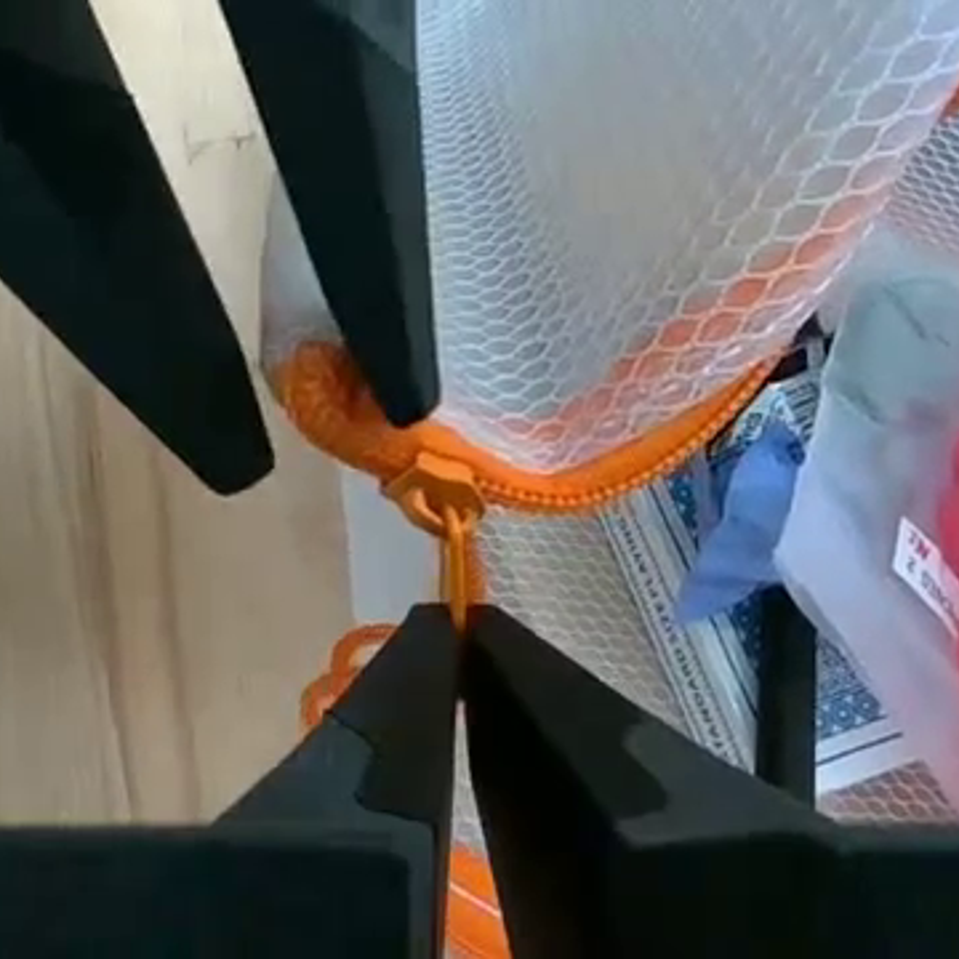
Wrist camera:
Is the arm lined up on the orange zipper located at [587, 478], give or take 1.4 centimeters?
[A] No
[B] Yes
[A] No

